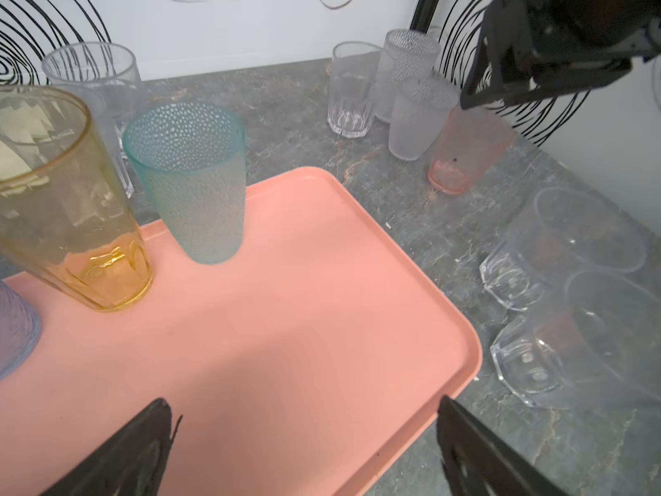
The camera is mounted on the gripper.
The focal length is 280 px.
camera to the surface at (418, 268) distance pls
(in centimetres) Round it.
Roughly 29 cm from the viewpoint.
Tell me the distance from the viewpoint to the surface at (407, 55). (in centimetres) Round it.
I'd say 38 cm.
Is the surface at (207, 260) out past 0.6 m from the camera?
no
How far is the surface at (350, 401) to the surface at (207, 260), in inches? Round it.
It's about 7 in.
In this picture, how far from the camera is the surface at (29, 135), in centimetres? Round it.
Maybe 15 cm.
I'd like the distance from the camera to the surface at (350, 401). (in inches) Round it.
9 in from the camera.
